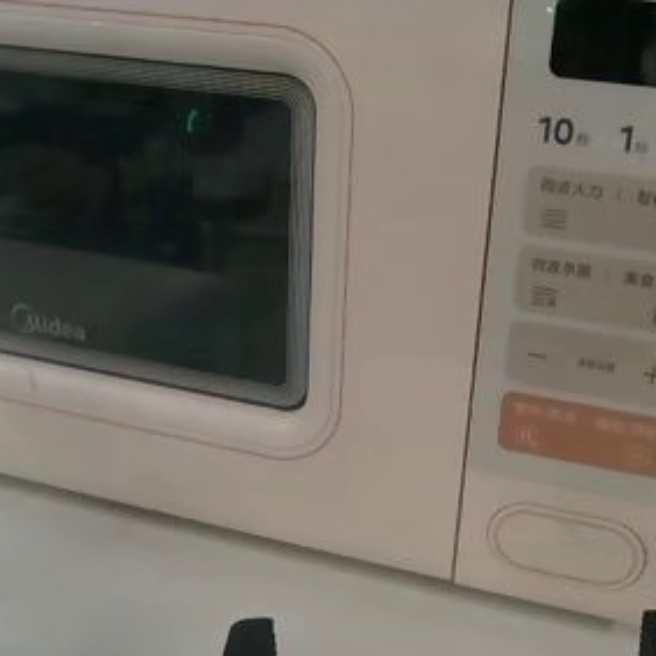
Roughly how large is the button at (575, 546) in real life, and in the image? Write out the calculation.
True span: about 5.8 cm
Edges: (488, 528), (645, 562)
Span in pixels = sqrt((645 - 488)^2 + (562 - 528)^2) = 161 px
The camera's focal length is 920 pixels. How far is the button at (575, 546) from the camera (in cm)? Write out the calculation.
Distance from the camera = focal length * true span / span in pixels = 920 * 5.8 / 161 = 33.1 cm
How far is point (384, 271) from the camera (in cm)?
31.8
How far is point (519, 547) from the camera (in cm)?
34.1
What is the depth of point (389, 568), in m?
0.381
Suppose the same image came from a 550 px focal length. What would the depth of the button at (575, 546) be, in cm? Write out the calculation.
Distance from the camera = focal length * true span / span in pixels = 550 * 5.8 / 161 = 19.8 cm
